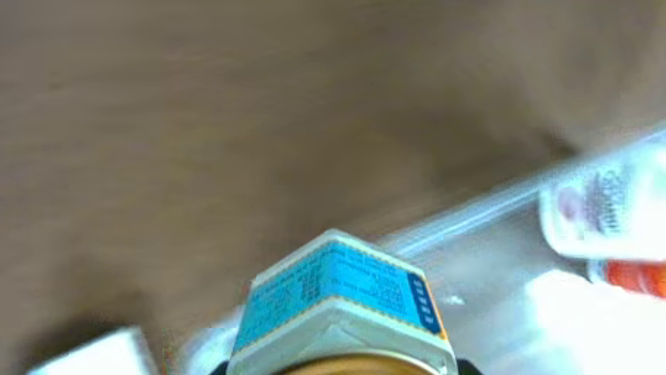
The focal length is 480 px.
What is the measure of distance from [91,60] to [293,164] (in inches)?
5.66

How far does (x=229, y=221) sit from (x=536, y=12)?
10.46 inches

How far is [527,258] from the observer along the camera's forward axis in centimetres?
33.6

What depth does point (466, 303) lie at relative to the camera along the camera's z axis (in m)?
0.330

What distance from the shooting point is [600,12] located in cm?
35.3

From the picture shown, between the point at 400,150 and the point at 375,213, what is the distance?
0.047 m

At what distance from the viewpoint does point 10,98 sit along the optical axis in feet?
1.007

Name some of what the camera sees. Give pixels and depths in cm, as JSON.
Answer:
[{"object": "small gold-lidded jar", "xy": [343, 320], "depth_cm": 7.6}]

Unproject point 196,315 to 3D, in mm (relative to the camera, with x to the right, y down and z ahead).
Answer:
(-89, 84, 311)

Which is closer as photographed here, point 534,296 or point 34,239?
point 34,239

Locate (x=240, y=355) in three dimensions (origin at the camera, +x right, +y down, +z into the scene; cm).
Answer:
(-1.6, 2.9, 8.0)

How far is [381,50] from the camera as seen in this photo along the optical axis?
0.334 meters

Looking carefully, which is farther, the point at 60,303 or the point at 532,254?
the point at 532,254

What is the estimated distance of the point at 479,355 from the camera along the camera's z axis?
32.9 cm

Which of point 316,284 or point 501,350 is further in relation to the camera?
point 501,350

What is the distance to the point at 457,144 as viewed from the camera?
336mm

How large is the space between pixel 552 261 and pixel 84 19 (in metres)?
0.358

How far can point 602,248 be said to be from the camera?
0.279m
